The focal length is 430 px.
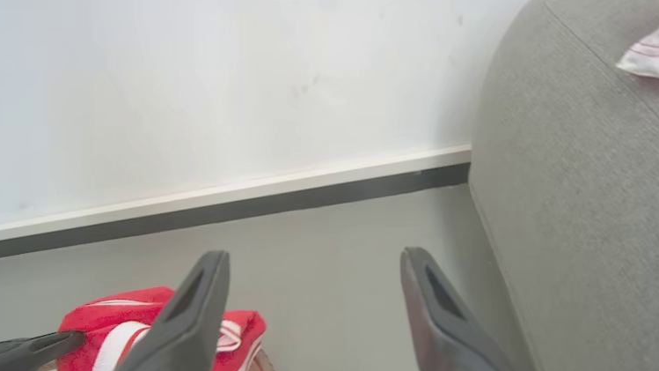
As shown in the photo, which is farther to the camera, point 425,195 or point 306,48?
point 425,195

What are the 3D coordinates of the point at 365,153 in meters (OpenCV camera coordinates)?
(0.053, -0.045, 0.640)

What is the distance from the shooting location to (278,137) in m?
0.620

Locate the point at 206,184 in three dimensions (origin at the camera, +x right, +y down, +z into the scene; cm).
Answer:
(-18.6, -0.1, 66.6)

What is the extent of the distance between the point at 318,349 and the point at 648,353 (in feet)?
1.223

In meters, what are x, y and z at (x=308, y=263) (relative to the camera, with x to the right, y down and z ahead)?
(-0.030, 0.111, 0.618)

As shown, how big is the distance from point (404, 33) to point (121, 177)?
44.3 cm

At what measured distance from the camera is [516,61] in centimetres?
39.9

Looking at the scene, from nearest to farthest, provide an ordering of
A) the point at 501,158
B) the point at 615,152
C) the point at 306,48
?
the point at 615,152 < the point at 501,158 < the point at 306,48

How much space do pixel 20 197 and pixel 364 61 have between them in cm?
55.6

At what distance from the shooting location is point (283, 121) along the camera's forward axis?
60.5cm

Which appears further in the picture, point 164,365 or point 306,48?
point 306,48

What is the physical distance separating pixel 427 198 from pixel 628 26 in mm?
391

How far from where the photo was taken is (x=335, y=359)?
19.56 inches

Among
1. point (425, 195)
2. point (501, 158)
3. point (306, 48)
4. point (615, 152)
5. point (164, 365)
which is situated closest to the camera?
point (164, 365)

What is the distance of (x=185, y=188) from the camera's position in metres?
0.666

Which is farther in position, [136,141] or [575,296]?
[136,141]

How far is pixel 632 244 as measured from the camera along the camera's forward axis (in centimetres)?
23.1

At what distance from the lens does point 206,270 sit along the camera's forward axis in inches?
4.27

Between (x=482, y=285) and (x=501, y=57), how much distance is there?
26.8cm

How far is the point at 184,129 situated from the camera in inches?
23.91

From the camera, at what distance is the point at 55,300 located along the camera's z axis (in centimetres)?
64.7

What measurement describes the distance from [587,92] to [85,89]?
555mm
